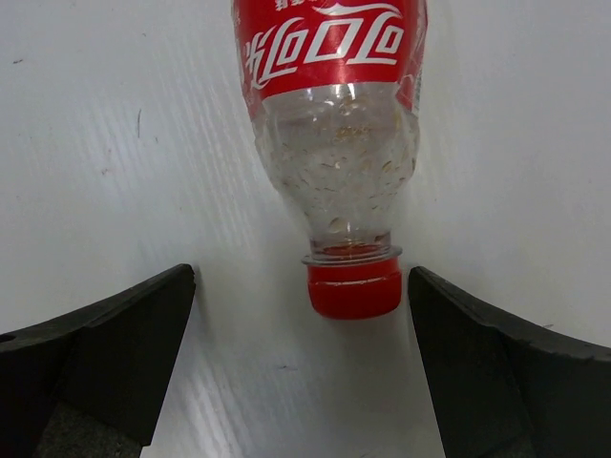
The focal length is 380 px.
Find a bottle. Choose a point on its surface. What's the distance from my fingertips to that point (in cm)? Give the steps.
Where the fingertips would meet: pixel (299, 274), depth ≈ 14.9 cm
Bottle: pixel (329, 71), depth ≈ 8.8 cm
Forward = object depth − fingertip depth = 8.8 − 14.9 = -6.1 cm
Right of the fingertips ≈ 1.0 cm
Down from the fingertips ≈ -5.6 cm
Total distance = √(forward² + right² + down²) = √((-6.1)² + 1.0² + (-5.6)²) = 8.3 cm
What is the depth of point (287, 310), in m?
0.15
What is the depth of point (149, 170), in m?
0.15
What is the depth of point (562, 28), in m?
0.14
